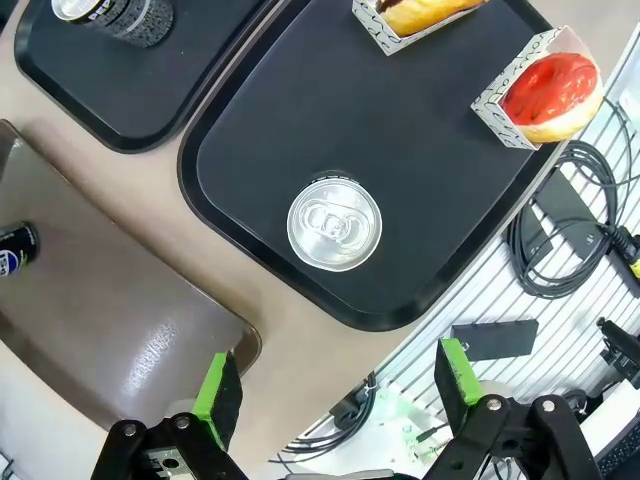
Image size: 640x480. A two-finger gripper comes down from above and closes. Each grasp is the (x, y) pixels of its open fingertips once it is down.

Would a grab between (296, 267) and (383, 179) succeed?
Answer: Yes

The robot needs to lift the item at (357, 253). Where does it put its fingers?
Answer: [[275, 221], [393, 216]]

